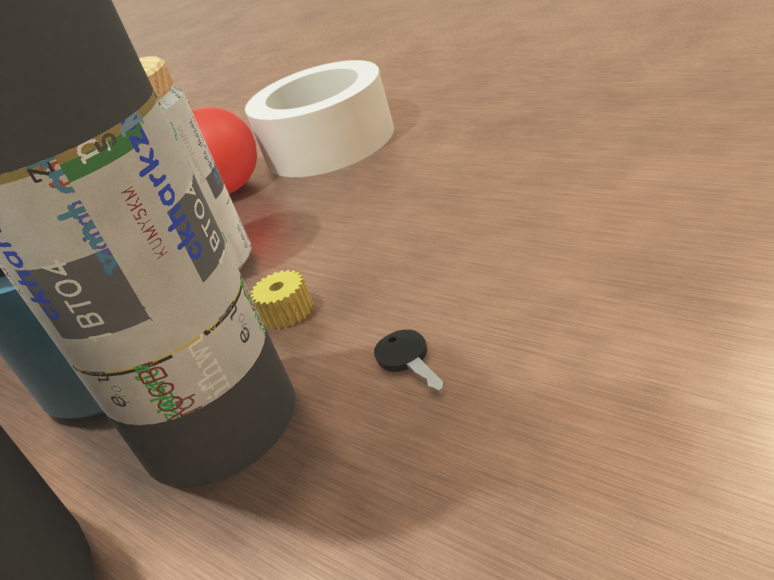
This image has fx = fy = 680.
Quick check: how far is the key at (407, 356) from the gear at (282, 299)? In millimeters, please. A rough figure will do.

80 mm

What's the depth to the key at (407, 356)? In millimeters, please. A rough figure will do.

315 mm

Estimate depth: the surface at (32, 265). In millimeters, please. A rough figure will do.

223 mm

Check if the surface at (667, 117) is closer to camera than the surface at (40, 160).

no

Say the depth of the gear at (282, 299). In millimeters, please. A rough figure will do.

355 mm

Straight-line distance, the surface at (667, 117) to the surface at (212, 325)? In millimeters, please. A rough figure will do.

337 mm

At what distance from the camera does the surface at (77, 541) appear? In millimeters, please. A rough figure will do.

265 mm

